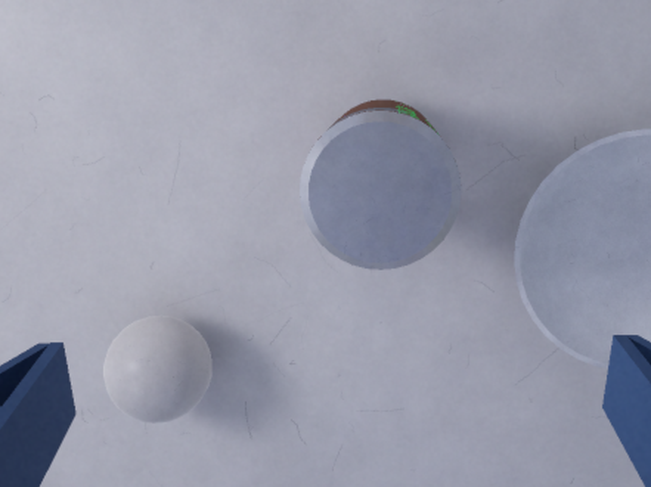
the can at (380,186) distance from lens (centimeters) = 28
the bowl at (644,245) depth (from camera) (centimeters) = 40
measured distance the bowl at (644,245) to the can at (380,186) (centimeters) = 20
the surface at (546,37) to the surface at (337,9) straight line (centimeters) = 11
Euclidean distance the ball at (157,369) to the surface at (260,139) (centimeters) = 14
